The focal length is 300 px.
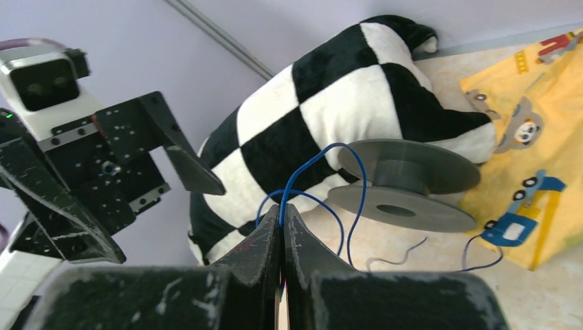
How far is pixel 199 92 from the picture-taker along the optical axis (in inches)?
35.24

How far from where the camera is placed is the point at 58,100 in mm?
244

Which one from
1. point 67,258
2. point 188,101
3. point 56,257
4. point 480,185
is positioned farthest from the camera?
point 188,101

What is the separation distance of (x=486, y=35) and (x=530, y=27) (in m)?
0.065

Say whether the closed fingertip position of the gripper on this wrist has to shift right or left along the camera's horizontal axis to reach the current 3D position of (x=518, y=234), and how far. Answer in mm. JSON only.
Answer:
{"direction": "right", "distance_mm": 276}

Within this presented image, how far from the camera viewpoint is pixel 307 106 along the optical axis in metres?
0.520

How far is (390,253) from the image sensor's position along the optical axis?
50.9cm

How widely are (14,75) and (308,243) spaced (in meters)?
0.253

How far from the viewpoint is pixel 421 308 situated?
3.1 cm

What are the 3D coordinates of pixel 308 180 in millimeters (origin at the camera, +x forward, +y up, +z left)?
(562, -25, -31)

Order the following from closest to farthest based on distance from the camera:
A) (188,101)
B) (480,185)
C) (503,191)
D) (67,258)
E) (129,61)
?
(67,258) → (503,191) → (480,185) → (129,61) → (188,101)

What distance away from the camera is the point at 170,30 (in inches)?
32.37

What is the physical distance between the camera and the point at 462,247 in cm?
43.8

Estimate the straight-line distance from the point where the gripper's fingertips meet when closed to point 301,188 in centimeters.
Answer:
42.7

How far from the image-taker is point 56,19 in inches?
26.08

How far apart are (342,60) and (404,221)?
290 millimetres

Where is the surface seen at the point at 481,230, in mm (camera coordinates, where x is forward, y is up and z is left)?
(403, -87, -260)

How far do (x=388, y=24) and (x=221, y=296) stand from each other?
0.657 meters

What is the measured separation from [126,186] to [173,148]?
2.24 inches

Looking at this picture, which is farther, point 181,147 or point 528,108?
point 528,108

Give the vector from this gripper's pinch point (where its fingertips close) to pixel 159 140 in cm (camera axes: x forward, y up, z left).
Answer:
(12.6, 4.5, 11.8)

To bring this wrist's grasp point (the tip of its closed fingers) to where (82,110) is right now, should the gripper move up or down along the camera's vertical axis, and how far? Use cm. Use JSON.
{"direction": "up", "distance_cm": 7.0}

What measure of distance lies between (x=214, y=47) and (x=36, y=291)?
0.751m

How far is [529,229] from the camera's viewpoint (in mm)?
347

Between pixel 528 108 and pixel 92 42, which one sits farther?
pixel 92 42

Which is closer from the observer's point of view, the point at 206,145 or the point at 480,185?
the point at 480,185

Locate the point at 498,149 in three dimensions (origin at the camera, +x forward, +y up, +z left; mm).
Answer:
(434, 26, -304)
